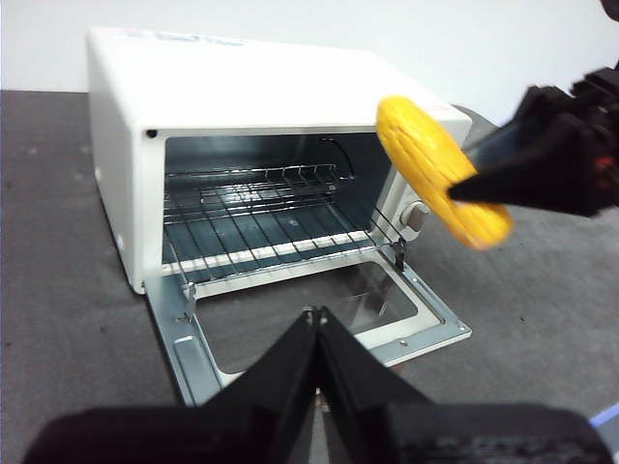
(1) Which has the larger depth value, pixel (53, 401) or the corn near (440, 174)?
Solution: pixel (53, 401)
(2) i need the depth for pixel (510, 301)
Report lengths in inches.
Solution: approx. 22.9 inches
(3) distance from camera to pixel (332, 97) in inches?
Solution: approx. 17.1 inches
